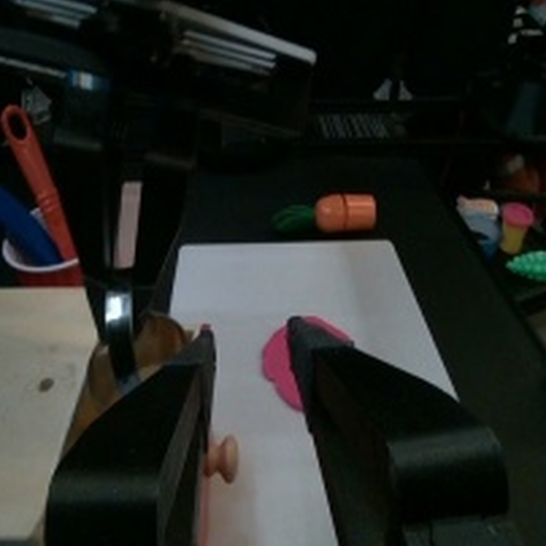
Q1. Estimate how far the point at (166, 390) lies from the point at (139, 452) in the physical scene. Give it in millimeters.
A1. They're about 23 mm apart.

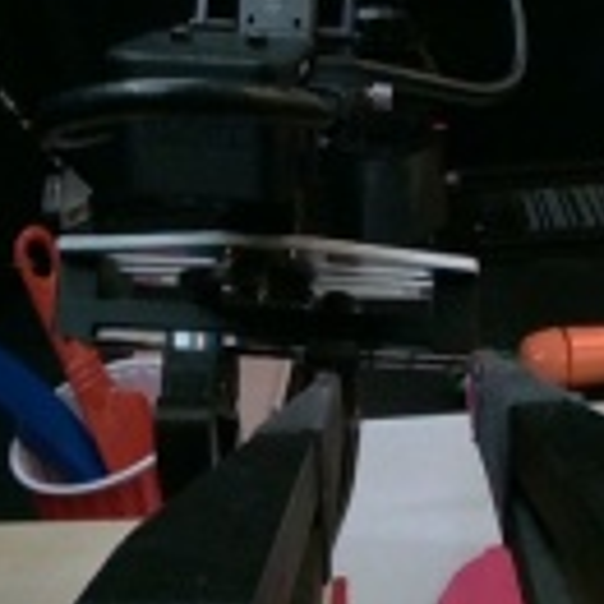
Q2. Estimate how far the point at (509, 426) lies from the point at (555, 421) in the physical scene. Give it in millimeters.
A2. They're about 10 mm apart.

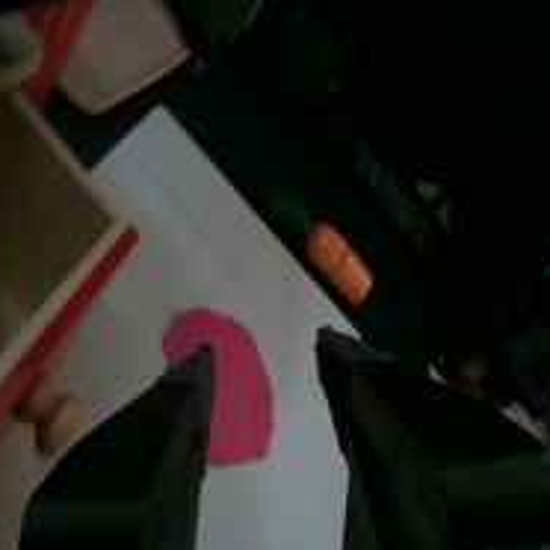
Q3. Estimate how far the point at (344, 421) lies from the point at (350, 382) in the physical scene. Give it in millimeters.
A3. They're about 13 mm apart.

